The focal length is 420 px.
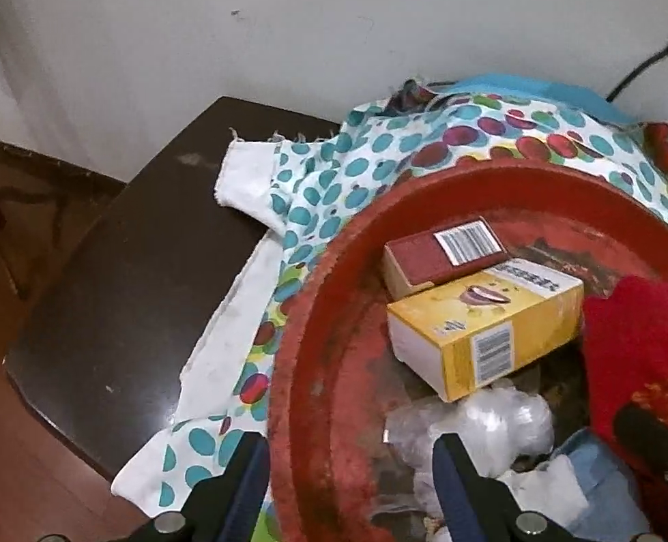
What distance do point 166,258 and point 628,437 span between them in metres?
0.430

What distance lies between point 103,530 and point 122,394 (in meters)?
0.668

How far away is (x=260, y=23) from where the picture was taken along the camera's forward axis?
0.473m

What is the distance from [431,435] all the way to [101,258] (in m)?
0.416

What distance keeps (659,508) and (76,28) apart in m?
0.992

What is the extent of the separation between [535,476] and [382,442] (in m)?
0.077

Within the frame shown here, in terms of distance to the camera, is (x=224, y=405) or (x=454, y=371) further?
(x=224, y=405)

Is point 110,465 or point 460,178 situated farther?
point 110,465

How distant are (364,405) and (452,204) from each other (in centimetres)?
13.5

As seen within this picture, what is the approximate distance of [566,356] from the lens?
0.212m

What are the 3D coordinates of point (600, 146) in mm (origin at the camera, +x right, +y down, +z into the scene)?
(219, -112, 288)

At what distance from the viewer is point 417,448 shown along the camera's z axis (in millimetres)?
158

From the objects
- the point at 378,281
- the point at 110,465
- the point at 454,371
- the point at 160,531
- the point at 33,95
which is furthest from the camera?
the point at 33,95

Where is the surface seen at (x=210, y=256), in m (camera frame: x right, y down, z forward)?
(-0.130, -0.018, 0.428)

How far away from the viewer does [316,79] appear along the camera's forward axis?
20.11 inches

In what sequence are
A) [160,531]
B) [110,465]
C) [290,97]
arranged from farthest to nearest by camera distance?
[290,97], [110,465], [160,531]

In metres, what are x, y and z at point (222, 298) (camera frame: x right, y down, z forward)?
(-0.109, 0.026, 0.400)

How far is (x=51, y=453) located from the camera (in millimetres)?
793

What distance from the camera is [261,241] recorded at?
0.436 meters

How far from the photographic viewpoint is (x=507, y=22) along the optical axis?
33.9 centimetres

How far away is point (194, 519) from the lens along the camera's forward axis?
0.243 ft

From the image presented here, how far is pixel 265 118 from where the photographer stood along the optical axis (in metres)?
0.556

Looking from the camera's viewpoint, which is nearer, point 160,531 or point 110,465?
point 160,531
